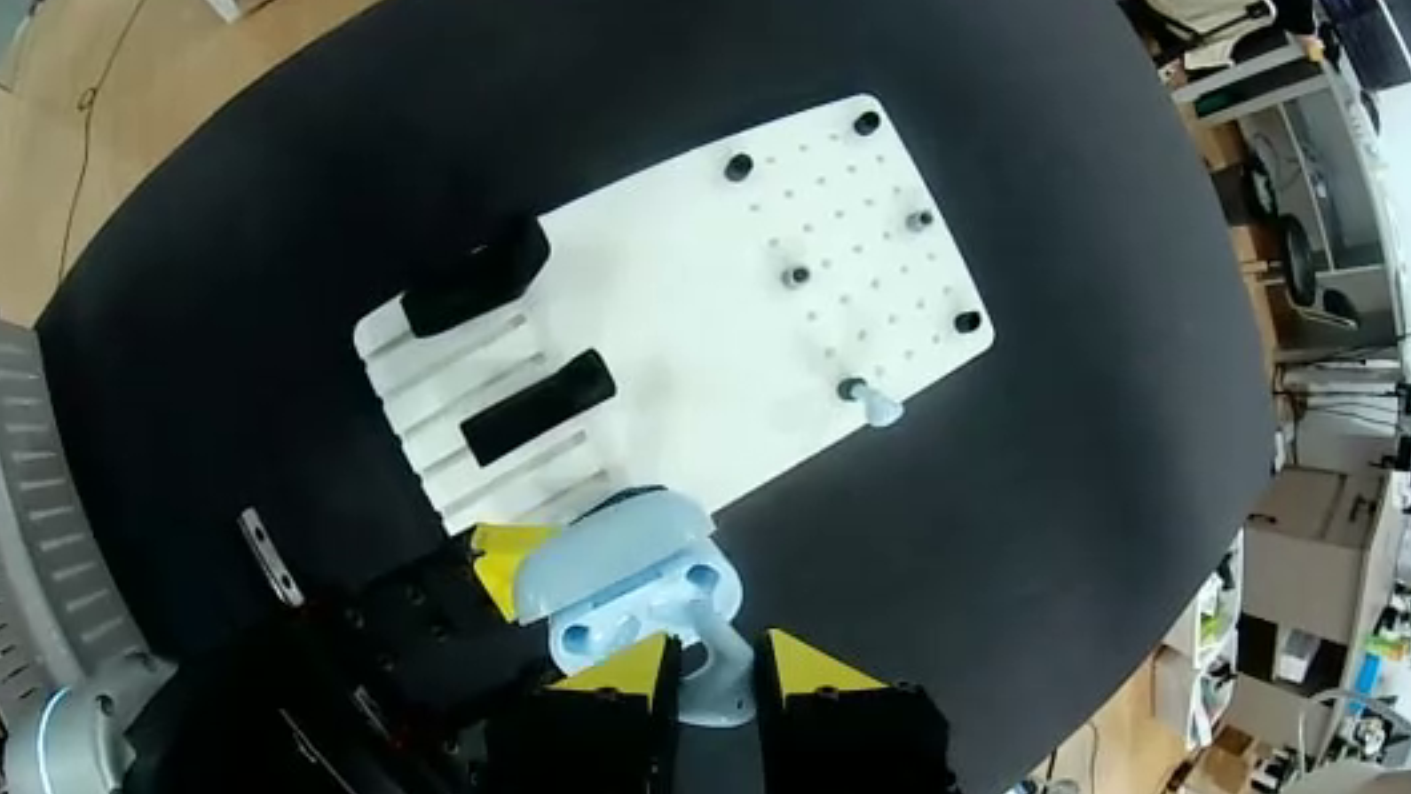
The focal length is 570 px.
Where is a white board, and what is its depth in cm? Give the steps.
Pixel: (664, 278)
Opposite edges: (597, 192), (760, 485)
Span in the image = sqrt((760 - 597)^2 + (485 - 192)^2) = 335 px
Real span: about 15.8 cm
Distance from the camera = focal length * real span / span in the image = 570 * 15.8 / 335 = 26.9 cm
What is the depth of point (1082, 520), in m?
0.331
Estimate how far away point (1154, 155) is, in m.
0.343
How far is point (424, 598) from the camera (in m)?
0.123
